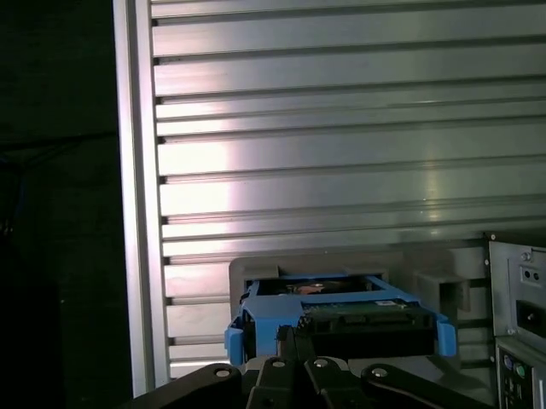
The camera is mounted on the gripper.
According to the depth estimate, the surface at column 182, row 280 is 33.0 centimeters from the camera.
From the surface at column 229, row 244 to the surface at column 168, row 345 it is 11.7 centimeters.
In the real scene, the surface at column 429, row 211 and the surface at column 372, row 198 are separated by 5.8 centimeters, point to point.
